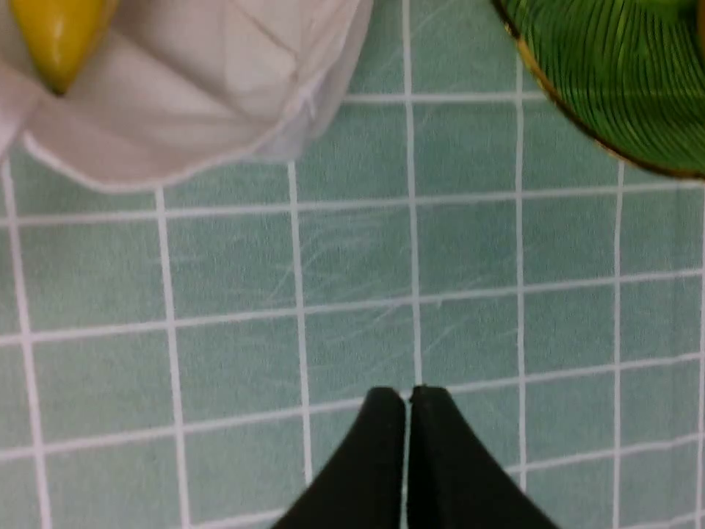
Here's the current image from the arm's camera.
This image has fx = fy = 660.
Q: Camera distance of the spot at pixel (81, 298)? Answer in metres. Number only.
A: 0.243
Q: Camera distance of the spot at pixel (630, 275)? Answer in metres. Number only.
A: 0.292
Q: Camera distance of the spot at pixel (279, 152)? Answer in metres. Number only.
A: 0.181
